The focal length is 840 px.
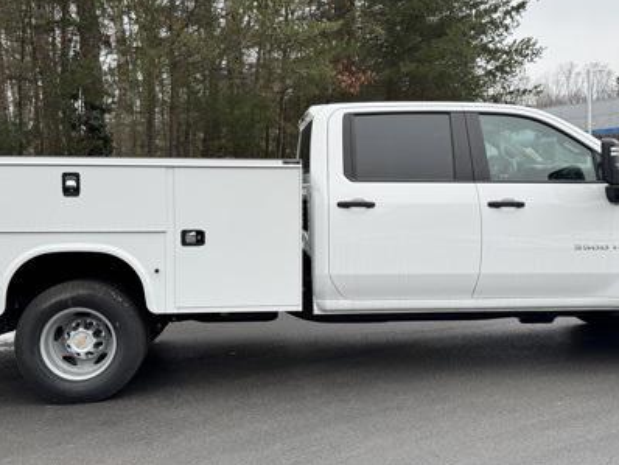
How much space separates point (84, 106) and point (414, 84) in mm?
8957

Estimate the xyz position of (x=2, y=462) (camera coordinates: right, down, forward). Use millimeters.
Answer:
(-1739, 1304, 4818)

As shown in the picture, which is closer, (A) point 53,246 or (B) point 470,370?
(A) point 53,246

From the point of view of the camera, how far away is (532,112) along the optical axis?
629 centimetres

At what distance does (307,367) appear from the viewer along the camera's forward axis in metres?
6.87

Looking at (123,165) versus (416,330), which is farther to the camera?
(416,330)

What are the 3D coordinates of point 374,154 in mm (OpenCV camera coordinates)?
(481, -578, 6247)

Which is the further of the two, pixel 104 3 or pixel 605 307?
pixel 104 3

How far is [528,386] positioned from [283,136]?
571 inches

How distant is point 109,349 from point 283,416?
1.34 meters

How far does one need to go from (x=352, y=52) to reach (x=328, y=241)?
566 inches

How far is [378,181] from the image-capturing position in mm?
6152

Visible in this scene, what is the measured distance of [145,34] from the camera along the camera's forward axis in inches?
625

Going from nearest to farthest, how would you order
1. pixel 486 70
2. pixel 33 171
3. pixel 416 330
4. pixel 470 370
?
pixel 33 171, pixel 470 370, pixel 416 330, pixel 486 70

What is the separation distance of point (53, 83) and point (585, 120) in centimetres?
4463

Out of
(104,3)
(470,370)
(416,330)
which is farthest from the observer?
(104,3)

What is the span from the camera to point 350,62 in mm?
21076

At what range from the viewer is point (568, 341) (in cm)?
772

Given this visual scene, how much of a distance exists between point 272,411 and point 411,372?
143cm

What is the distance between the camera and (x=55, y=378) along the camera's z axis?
19.2 feet

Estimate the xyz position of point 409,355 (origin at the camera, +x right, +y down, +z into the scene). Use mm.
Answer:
(868, 1063, 7250)

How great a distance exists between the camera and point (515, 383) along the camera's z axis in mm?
6276

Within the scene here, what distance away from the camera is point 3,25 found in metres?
17.9
